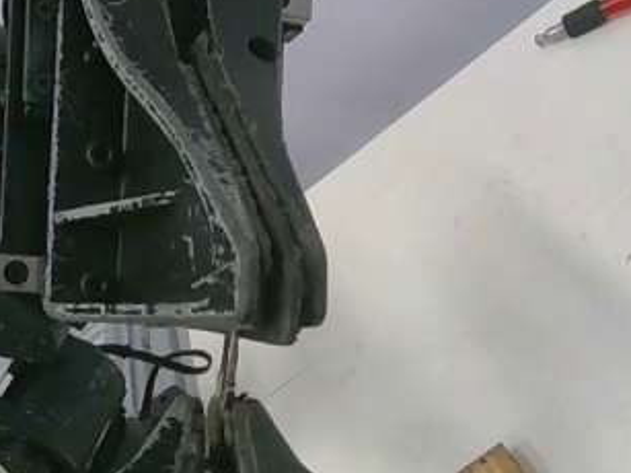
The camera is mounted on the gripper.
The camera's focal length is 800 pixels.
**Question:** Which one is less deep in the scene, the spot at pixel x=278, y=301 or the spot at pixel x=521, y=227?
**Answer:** The spot at pixel x=278, y=301.

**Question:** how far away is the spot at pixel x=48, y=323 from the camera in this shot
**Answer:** Approx. 30.8 cm.

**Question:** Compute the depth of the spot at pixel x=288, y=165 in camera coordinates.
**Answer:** Approx. 14.6 cm.

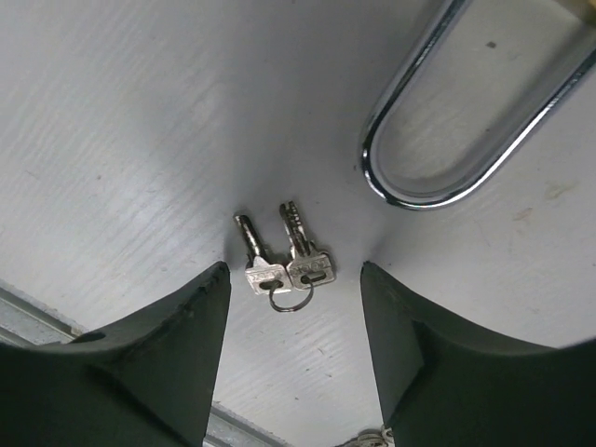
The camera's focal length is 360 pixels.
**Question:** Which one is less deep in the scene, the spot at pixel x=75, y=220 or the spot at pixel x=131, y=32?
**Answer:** The spot at pixel x=131, y=32.

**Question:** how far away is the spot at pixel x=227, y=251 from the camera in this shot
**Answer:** Approx. 14.8 cm.

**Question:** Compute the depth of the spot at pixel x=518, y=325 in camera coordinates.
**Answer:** Approx. 16.5 cm.

